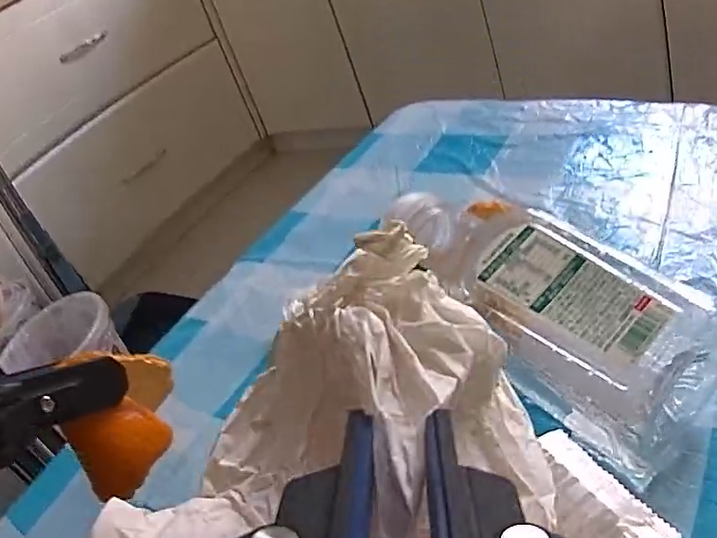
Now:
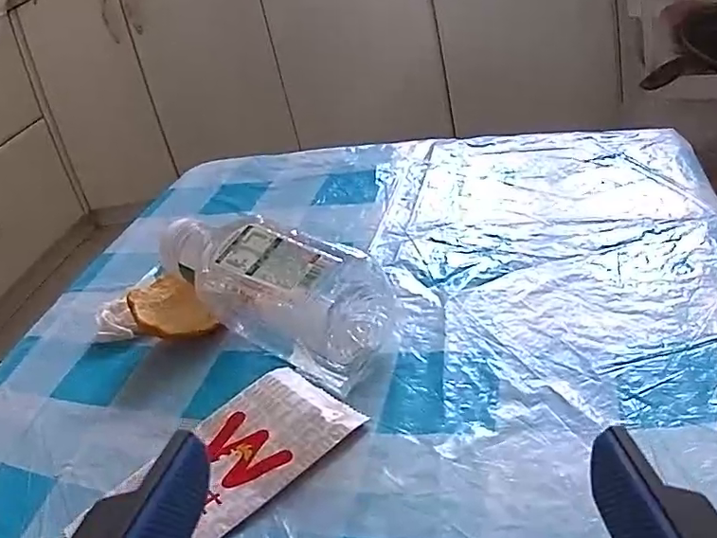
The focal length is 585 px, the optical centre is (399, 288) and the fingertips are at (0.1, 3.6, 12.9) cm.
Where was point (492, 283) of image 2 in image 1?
out of view
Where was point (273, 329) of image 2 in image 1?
[545, 376]
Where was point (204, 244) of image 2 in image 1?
[447, 243]
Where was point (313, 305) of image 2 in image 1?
[638, 374]
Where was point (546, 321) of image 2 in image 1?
out of view
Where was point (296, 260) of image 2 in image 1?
[612, 301]
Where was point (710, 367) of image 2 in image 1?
out of view
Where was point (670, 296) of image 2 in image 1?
out of view
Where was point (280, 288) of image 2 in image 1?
[589, 344]
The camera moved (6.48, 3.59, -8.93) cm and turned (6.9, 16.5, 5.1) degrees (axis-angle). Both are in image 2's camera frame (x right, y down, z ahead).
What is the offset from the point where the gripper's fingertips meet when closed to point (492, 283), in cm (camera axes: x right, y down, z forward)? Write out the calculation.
In image 1: out of view, so can't triangulate
Depth by eye ~ 33.3 cm
Right of the camera = (x - centre x) * depth / focal length = (492 - 399) * 33.3 / 585 = 5.3 cm
Down from the camera = (y - centre y) * depth / focal length = (283 - 288) * 33.3 / 585 = -0.3 cm
From the fingertips = (right, down, depth) - fingertips = (5.3, -0.3, 33.3) - (0.1, 3.6, 12.9) = (5.2, -3.9, 20.4) cm
Between the fingers? no
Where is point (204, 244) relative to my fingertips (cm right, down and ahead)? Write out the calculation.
In image 1: (447, 243)
Lens distortion: too large to triangulate
Depth by eye ~ 32.1 cm
Right of the camera ~ -11.2 cm
Down from the camera ~ -2.5 cm
From the fingertips = (right, down, depth) - fingertips = (-11.2, -2.5, 32.1) - (0.1, 3.6, 12.9) = (-11.3, -6.1, 19.2) cm
Between the fingers? no
